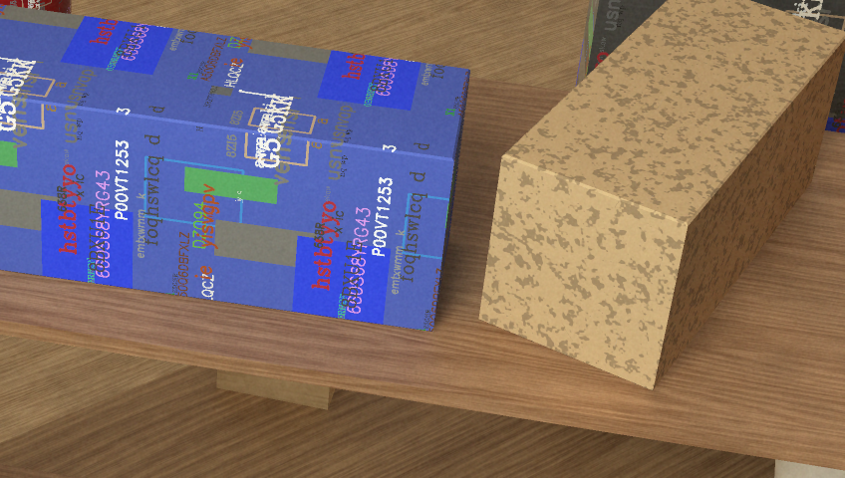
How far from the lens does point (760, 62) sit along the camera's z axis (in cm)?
75.1

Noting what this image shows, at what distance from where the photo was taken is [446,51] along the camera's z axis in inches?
120.37

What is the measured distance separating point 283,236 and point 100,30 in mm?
107

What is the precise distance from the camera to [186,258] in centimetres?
70.4

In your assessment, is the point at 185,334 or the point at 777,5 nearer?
the point at 185,334

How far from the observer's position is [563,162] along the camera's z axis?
2.221 feet

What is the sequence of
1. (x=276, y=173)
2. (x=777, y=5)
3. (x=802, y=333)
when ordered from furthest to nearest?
(x=777, y=5) → (x=802, y=333) → (x=276, y=173)

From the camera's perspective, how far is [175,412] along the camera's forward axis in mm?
1102

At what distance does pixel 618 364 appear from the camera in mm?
697

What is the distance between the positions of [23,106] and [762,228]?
292 millimetres

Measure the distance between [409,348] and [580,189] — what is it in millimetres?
89

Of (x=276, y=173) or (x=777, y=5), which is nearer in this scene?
(x=276, y=173)

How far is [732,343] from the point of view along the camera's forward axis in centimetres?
72.4

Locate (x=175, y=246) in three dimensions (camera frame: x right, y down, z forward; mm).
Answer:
(-90, 3, 701)

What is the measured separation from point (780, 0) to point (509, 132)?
0.734ft

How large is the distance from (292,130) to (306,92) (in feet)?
0.09

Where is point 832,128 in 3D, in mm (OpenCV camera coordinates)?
(218, -59, 1025)

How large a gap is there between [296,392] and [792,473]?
286mm

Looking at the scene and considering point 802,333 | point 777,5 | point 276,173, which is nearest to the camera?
point 276,173

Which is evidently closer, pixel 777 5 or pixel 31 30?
pixel 31 30

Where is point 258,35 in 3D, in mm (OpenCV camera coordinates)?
(-259, -322, 3041)

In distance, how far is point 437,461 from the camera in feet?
3.57

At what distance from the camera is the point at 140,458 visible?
1.07 meters
